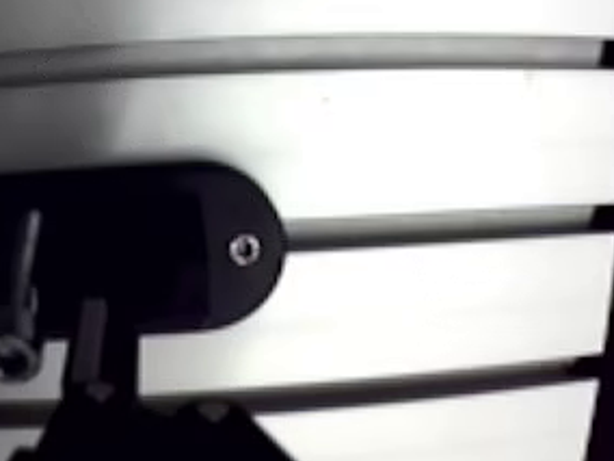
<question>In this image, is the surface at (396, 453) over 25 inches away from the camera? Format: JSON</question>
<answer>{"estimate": false}</answer>
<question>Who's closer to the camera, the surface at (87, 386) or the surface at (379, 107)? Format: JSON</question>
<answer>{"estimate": "surface at (87, 386)"}</answer>
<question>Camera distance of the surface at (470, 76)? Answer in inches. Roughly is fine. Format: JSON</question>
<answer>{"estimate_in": 9}</answer>
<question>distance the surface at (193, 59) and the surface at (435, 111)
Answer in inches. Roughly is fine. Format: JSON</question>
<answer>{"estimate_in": 3}</answer>
